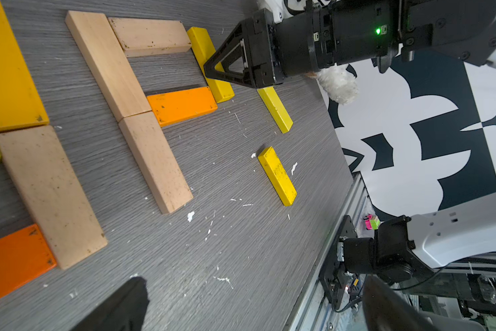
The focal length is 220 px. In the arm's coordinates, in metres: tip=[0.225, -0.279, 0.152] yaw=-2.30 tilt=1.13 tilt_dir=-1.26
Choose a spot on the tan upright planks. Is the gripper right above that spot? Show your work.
Tan upright planks: pixel (127, 109)
Where the gripper would land: (125, 282)
Gap right in the picture: about -0.033 m
Gap up in the picture: about 0.131 m
Picture right, in the arm's axes = (cos(yaw), sin(yaw)) = (cos(-2.30), sin(-2.30)) = (-0.666, -0.746)
Picture up, in the arm's axes = (-sin(yaw), cos(yaw)) = (0.746, -0.666)
Move = gap right * picture right + gap up * picture up = -0.033 * (-0.666, -0.746) + 0.131 * (0.746, -0.666) = (0.120, -0.063) m
Target = tip + move = (0.225, -0.279) + (0.120, -0.063) = (0.345, -0.342) m
Length of the move = sqrt(0.120^2 + (-0.063)^2) = 0.136 m
Lined up (within 0.02 m)? 0.136 >= 0.02, so no
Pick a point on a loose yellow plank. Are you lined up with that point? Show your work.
Loose yellow plank: pixel (276, 109)
Where the gripper would land: (125, 282)
Gap right in the picture: about 0.191 m
Gap up in the picture: about 0.251 m
Picture right, in the arm's axes = (cos(yaw), sin(yaw)) = (cos(-2.30), sin(-2.30)) = (-0.666, -0.746)
Picture up, in the arm's axes = (-sin(yaw), cos(yaw)) = (0.746, -0.666)
Move = gap right * picture right + gap up * picture up = 0.191 * (-0.666, -0.746) + 0.251 * (0.746, -0.666) = (0.060, -0.310) m
Target = tip + move = (0.225, -0.279) + (0.060, -0.310) = (0.285, -0.589) m
Length of the move = sqrt(0.060^2 + (-0.310)^2) = 0.316 m
Lined up (within 0.02 m)? 0.316 >= 0.02, so no
